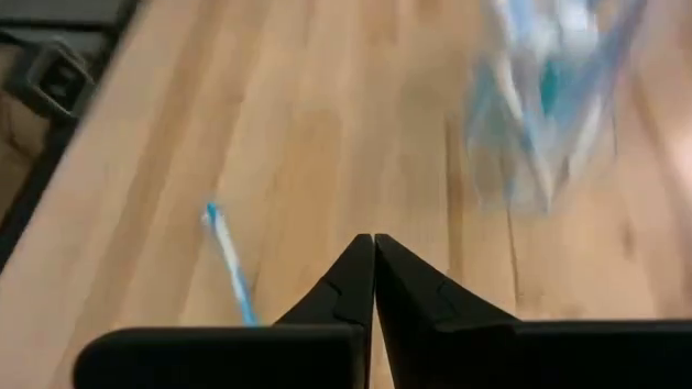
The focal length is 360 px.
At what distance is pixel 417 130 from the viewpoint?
29.8cm

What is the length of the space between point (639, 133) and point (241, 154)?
326 millimetres

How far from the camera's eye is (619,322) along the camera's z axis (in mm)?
36

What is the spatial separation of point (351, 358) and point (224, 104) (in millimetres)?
316

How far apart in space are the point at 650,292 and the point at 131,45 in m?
0.48

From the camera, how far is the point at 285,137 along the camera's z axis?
299mm

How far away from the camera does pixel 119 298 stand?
24.6 centimetres

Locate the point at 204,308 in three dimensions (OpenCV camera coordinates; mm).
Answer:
(-95, 77, 241)

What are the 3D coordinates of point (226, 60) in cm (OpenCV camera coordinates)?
(-11.5, -12.8, 34.0)

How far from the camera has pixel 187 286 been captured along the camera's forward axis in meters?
0.25

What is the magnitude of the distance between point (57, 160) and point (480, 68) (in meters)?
0.38

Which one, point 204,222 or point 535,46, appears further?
point 204,222

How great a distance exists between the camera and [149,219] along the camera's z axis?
0.889ft

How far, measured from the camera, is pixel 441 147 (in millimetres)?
289

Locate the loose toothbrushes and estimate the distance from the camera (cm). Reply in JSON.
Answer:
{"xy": [230, 258], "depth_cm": 25.4}

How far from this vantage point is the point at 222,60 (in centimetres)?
34.1

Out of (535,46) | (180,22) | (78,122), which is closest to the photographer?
(535,46)

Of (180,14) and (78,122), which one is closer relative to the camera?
(78,122)
